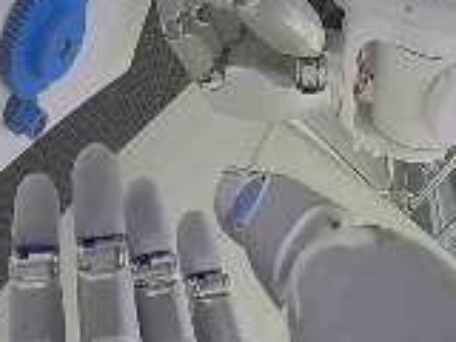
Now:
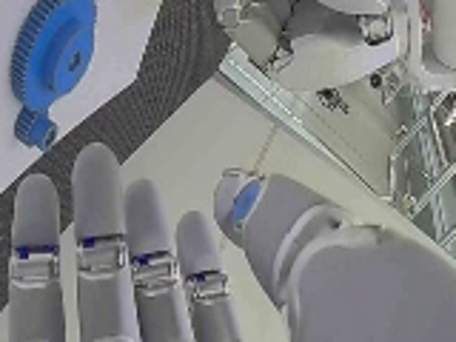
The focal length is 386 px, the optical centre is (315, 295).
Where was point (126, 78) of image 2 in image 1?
[120, 66]
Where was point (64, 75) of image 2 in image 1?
[53, 62]
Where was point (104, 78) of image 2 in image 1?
[95, 65]
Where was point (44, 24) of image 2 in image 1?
[33, 9]
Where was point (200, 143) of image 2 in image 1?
[197, 136]
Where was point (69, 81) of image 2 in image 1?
[59, 68]
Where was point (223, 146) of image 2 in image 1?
[220, 139]
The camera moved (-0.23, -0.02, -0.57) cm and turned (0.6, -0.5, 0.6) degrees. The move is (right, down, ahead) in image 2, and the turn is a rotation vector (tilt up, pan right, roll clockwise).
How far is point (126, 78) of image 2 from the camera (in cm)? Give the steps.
Same point in image 1: (120, 66)
Lens distortion: too large to triangulate
Depth by eye ≈ 31.0 cm
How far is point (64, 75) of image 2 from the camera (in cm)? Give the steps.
Same point in image 1: (53, 62)
Lens distortion: too large to triangulate
Depth by eye ≈ 17.1 cm
